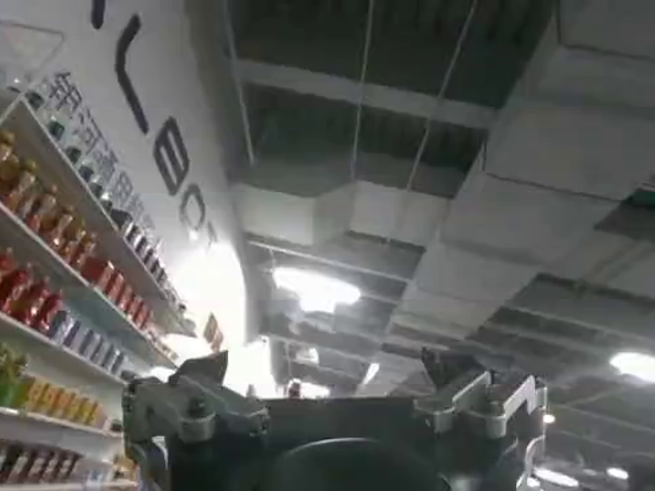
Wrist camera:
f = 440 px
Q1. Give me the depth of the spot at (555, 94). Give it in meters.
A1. 2.71 m

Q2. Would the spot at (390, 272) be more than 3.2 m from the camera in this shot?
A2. yep

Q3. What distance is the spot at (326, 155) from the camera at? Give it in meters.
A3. 5.02 m

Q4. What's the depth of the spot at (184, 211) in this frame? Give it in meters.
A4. 3.96 m

